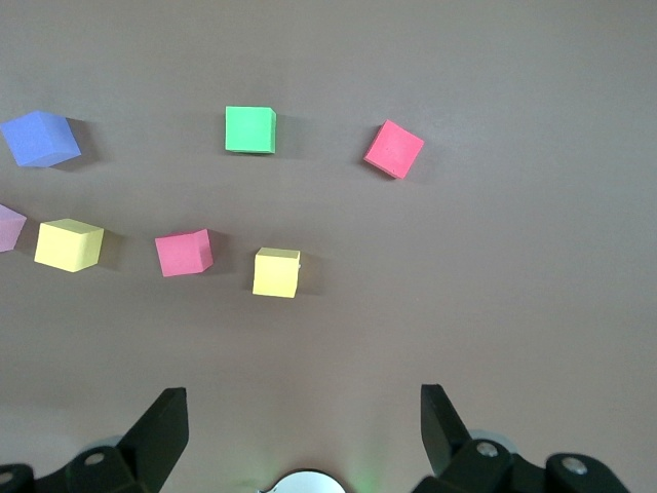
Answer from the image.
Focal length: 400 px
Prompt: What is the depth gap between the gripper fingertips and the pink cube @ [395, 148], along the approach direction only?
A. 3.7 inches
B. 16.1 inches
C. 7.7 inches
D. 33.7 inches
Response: B

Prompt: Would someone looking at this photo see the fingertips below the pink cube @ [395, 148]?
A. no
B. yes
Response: B

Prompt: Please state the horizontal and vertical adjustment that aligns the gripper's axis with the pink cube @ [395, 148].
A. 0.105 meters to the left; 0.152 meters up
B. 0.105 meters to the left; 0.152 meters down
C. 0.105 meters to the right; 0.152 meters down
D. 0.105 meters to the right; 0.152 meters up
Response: D

